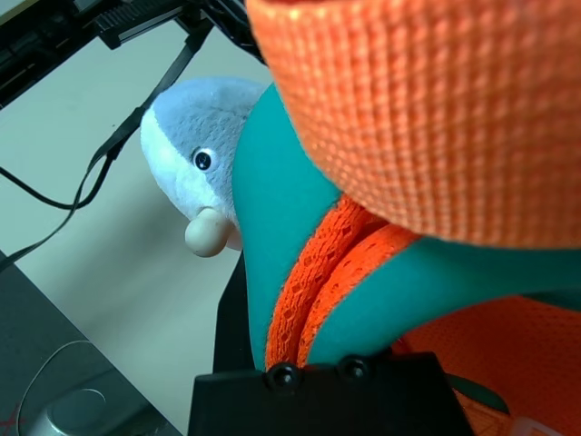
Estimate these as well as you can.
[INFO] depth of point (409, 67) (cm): 4.0
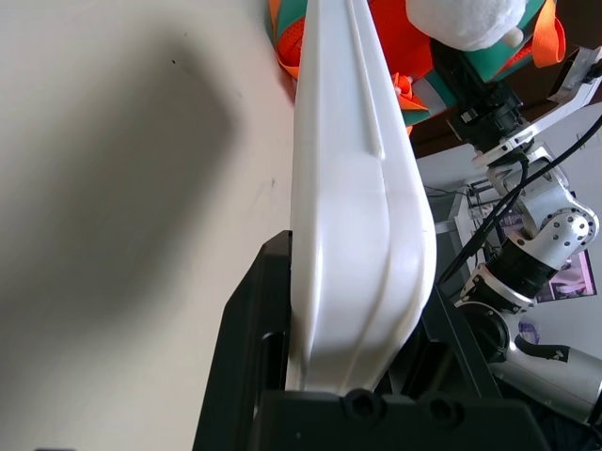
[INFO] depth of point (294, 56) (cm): 37.3
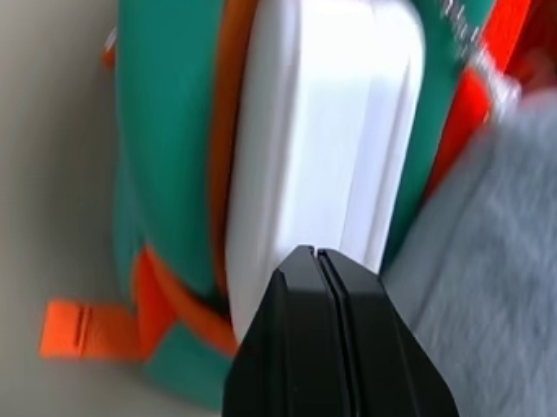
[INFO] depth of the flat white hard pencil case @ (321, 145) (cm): 12.2
